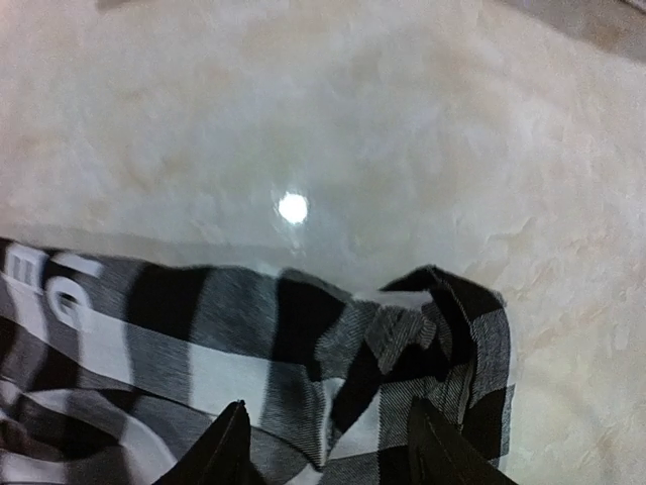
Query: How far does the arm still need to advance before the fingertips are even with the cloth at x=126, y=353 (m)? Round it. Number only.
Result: 0.04
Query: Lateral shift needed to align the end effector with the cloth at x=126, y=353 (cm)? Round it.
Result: left by 10
